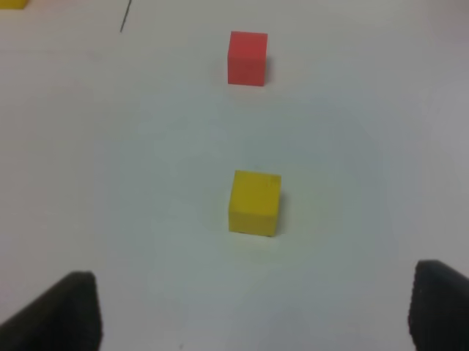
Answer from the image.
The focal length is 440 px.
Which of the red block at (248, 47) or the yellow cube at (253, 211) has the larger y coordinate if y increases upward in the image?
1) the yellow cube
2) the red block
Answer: 2) the red block
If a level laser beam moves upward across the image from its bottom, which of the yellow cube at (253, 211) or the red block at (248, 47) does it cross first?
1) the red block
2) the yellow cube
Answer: 2) the yellow cube
